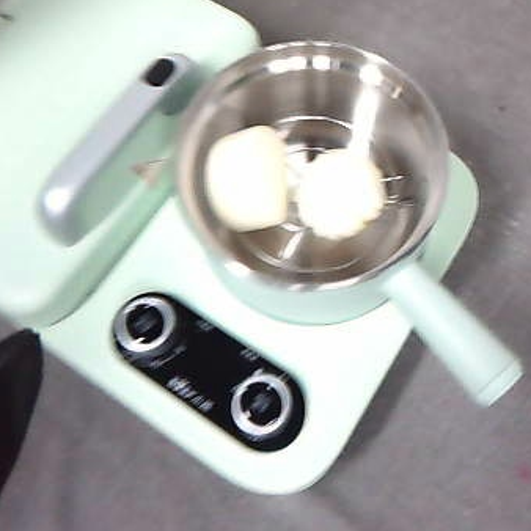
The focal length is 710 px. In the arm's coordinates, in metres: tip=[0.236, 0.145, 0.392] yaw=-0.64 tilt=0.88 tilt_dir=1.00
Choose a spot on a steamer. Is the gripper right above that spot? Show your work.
Steamer: at (256, 60)
Spot straight below the gripper: (339, 516)
Error right in the picture ≈ -0.042 m
Error up in the picture ≈ 0.223 m
Picture right, in the arm's axes = (cos(yaw), sin(yaw)) = (cos(-0.64), sin(-0.64)) = (0.802, -0.597)
Picture up, in the arm's axes = (-sin(yaw), cos(yaw)) = (0.597, 0.802)
Move = error right * picture right + error up * picture up = -0.042 * (0.802, -0.597) + 0.223 * (0.597, 0.802) = (0.099, 0.204) m
New position = tip + move = (0.236, 0.145) + (0.099, 0.204) = (0.335, 0.349) m
Length of the move = sqrt(0.099^2 + 0.204^2) = 0.227 m
Lined up (within 0.02 m)? 0.227 >= 0.02, so no
